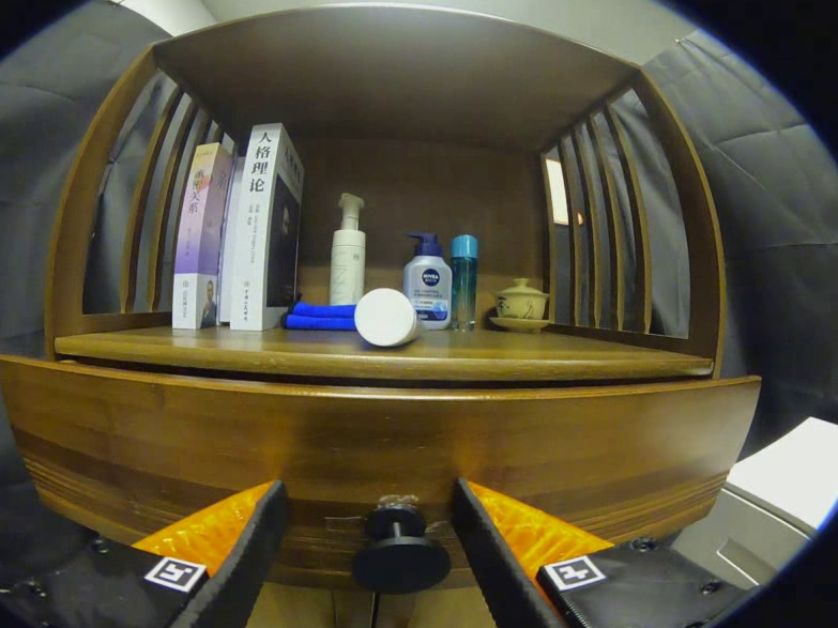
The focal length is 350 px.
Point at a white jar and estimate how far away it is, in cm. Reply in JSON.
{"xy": [386, 317], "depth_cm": 20.9}
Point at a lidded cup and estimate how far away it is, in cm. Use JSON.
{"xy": [521, 302], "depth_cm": 44.5}
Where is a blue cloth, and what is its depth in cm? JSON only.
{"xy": [321, 321], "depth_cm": 36.8}
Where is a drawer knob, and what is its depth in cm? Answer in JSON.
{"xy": [400, 553], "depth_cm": 10.9}
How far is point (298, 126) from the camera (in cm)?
46.0
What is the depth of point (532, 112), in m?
0.363
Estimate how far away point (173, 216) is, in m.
0.341
